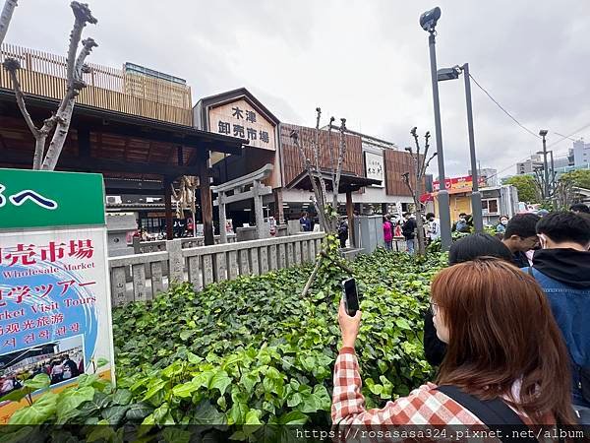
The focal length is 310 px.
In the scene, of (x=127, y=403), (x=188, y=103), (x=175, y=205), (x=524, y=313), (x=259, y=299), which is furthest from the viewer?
(x=175, y=205)

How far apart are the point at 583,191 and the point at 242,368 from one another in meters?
38.8

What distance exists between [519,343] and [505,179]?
60993mm

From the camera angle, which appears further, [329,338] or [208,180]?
[208,180]

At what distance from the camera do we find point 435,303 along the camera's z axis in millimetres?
1219

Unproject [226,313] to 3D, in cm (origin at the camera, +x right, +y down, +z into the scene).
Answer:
(-84, 112, 384)

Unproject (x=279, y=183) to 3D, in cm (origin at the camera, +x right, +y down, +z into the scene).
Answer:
(-89, -220, 1825)

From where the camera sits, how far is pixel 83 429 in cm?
134

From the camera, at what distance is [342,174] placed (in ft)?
34.8

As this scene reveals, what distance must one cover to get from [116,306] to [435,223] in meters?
12.7

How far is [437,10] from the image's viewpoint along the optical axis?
19.3 feet

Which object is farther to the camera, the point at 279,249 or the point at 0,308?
the point at 279,249

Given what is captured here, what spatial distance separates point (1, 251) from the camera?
1.68 m

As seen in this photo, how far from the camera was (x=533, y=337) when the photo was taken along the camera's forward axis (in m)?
1.05

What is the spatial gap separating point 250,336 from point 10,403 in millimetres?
1770

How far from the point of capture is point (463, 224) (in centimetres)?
1093

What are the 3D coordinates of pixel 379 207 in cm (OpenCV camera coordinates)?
(814, -138, 3042)

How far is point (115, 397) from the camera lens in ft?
4.83

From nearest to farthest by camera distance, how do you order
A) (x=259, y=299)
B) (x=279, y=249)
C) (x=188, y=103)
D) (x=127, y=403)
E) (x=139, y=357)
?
(x=127, y=403) < (x=139, y=357) < (x=259, y=299) < (x=279, y=249) < (x=188, y=103)

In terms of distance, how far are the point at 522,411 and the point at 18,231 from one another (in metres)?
2.45

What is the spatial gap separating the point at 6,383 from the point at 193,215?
19.5m

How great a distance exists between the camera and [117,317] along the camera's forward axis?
157 inches

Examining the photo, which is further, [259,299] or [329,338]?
[259,299]
